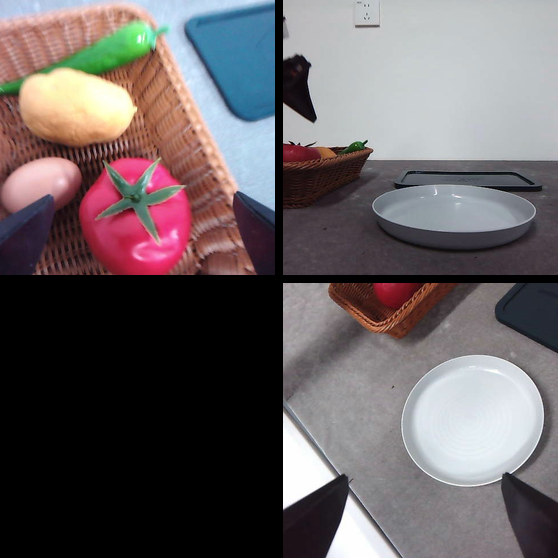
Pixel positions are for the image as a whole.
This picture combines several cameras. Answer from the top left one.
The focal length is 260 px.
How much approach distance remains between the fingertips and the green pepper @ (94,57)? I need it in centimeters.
15.2 centimeters
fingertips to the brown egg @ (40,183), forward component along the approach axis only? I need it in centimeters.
6.5 centimeters
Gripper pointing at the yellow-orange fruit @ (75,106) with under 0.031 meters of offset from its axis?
no
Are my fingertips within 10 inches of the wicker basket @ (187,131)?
yes
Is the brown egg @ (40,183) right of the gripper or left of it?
left
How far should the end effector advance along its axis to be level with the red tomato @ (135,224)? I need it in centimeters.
2.6 centimeters
